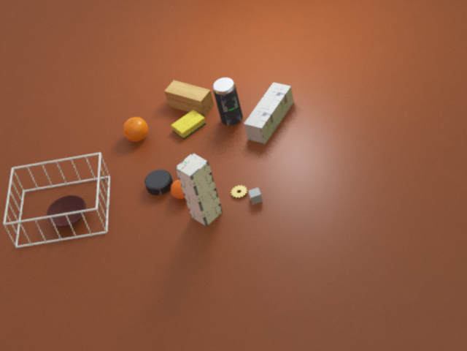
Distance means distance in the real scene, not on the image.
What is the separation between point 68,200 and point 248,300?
72.3 centimetres

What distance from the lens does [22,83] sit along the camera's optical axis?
3656 mm

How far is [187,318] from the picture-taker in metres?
2.779

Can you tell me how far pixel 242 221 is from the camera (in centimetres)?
299.1

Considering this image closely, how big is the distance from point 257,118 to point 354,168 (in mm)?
359

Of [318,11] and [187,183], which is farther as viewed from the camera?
[318,11]

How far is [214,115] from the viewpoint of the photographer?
333.9 centimetres

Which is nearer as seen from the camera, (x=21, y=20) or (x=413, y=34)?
(x=413, y=34)

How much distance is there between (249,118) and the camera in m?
3.195

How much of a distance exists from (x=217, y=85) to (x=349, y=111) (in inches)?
17.01

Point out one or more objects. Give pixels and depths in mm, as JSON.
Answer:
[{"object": "box", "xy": [268, 112], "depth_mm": 3195}, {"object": "bowl", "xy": [66, 207], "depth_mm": 3159}]

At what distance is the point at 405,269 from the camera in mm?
2757

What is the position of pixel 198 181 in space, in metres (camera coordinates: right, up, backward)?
(-0.101, -0.018, -2.885)

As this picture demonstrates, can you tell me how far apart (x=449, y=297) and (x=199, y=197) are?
0.760 m

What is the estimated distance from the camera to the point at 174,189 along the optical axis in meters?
3.069

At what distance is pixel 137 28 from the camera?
3.757m

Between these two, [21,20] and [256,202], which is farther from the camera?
[21,20]

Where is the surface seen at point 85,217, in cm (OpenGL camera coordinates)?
(-45.8, -13.0, -312.4)
